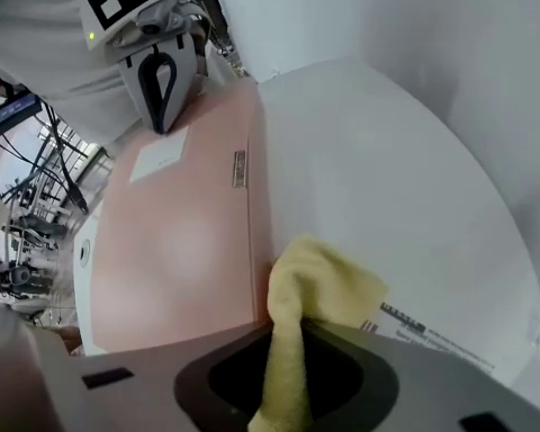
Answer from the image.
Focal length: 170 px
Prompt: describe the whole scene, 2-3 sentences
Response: A yellow cloth sits between the gripper's jaws at the bottom of the view, beside a flat pink object with a white label and a large white surface with a curved edge. At the top left there's a grey device with a black loop-shaped tip and a black-and-white marker, in front of someone or something in grey fabric. Cables and cluttered equipment show in the background on the left.

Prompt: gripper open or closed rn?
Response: It looks closed on the yellow cloth.

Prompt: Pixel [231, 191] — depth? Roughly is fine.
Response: Looks like 13 centimeters.

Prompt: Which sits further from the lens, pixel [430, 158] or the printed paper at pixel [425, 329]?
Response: The more distant is pixel [430, 158].

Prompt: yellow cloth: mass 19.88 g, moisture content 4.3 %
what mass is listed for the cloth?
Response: 19.88 g

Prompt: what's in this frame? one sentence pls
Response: A gripper's view of a yellow cloth between its jaws, next to a pink folder-like object and a white surface, with another grey device at the top.

